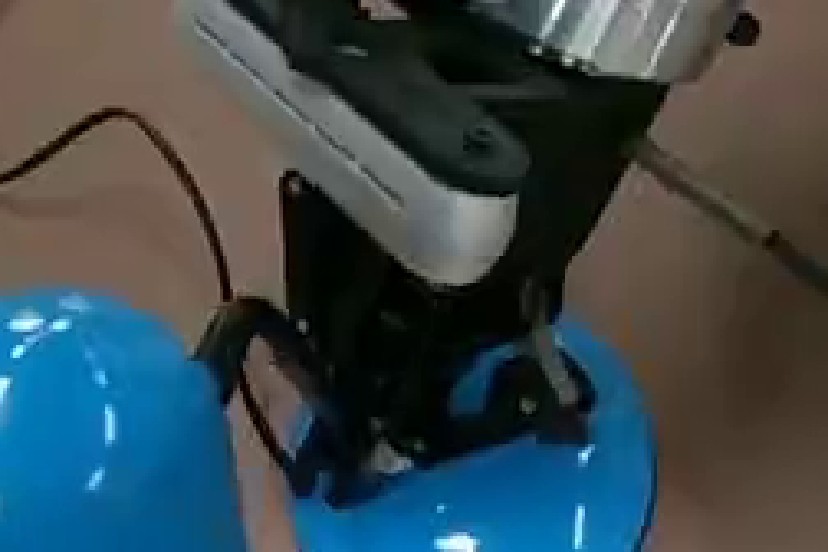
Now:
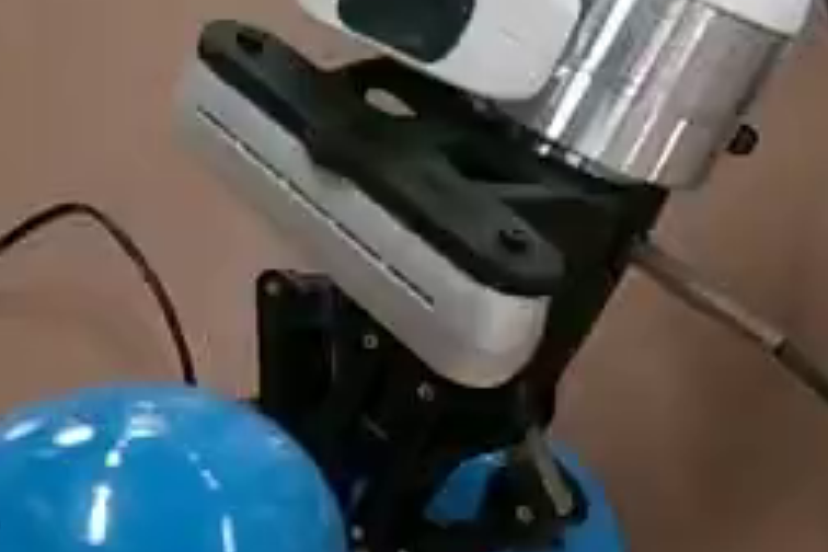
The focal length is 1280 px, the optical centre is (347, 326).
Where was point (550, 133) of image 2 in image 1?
[538, 33]
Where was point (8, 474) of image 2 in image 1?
out of view
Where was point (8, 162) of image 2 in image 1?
[58, 68]
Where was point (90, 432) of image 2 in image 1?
out of view
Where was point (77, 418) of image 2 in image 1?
out of view
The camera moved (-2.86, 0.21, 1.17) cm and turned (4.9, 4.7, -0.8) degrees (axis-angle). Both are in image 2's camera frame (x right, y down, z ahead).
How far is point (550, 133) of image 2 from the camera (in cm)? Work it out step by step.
Same point in image 1: (538, 33)
Lens distortion: small
Corrected for the turn = (538, 33) rotated by (-4.9, -4.7, 0.8) degrees = (433, 150)
Parallax in x = 433 - 550 = -117 px
Pixels from centre = 433 - 347 = 86 px
Depth = (focal length · move right - pixels from centre · move ahead) / parallax = (1280 · (-2.86) - 86 · 1.17) / (-117) = (-3660.8 - 100.62) / (-117) = -3761.42 / (-117) = 32.1 cm
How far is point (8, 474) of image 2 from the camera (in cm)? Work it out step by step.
Same point in image 1: out of view, so can't triangulate
Depth by eye ≈ 13.5 cm
